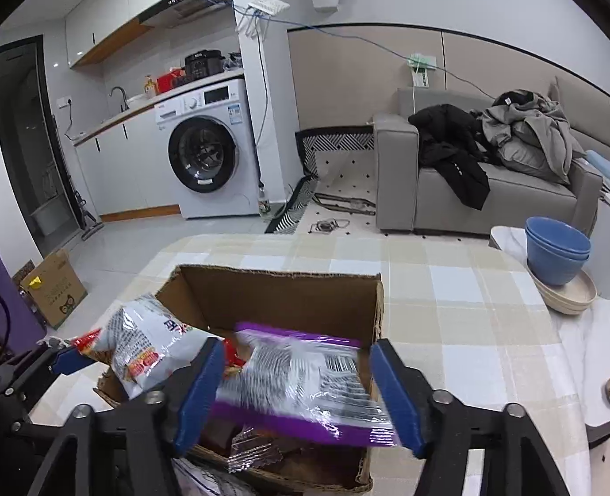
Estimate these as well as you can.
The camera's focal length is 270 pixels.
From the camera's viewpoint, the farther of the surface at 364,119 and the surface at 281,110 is the surface at 364,119.
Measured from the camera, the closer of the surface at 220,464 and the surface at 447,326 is the surface at 220,464.
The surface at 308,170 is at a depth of 2.4 m.
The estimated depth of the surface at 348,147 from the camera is 2.3 m.
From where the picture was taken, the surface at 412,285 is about 0.4 m away.
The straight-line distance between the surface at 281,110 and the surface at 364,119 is 0.9 m.
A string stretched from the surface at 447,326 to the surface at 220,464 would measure 0.3 m.
